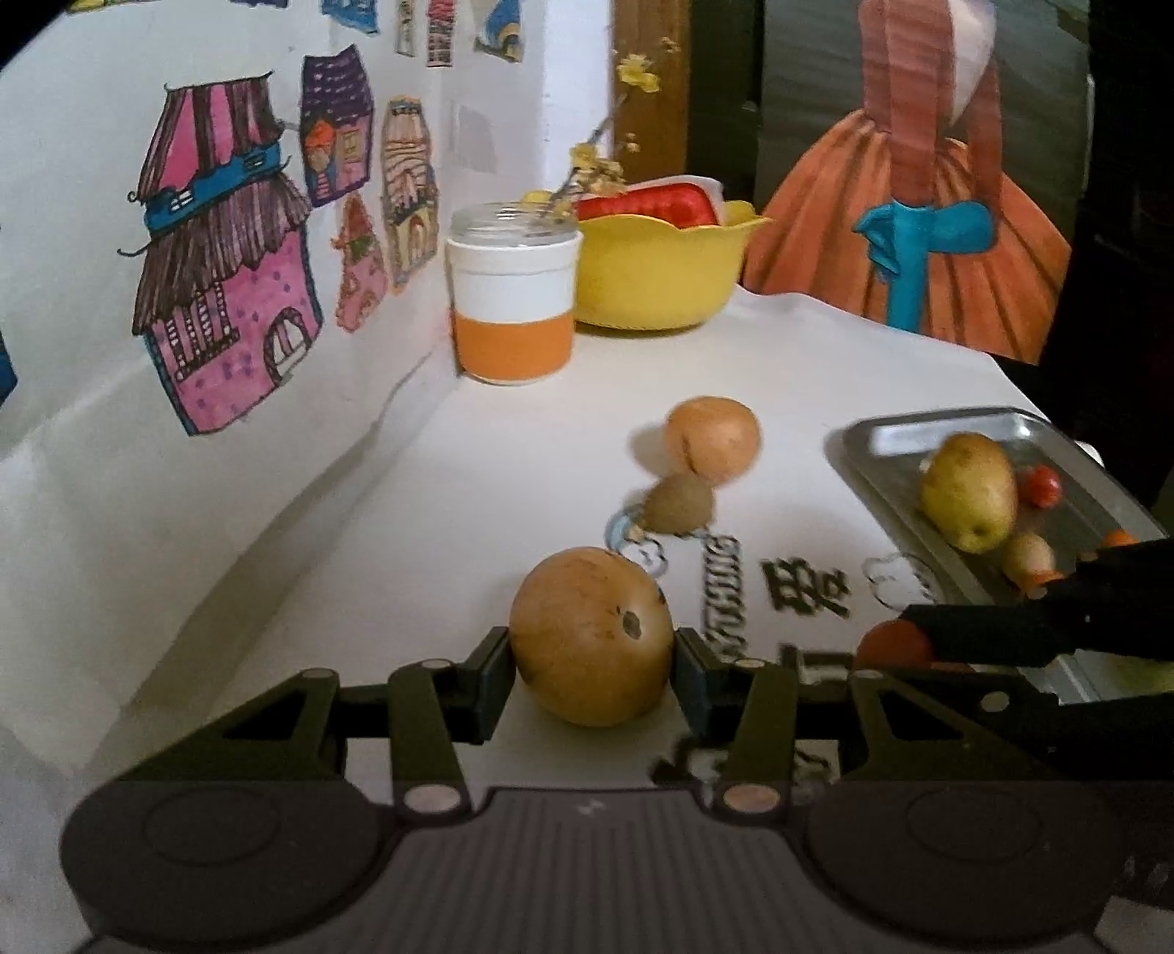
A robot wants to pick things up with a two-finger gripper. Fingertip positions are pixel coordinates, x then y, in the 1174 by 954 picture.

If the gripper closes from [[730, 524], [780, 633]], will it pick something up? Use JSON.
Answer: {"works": false, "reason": "misses"}

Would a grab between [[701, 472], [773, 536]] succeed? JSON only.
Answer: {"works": false, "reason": "misses"}

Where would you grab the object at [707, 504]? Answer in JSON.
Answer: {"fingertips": [[646, 486], [710, 558]]}

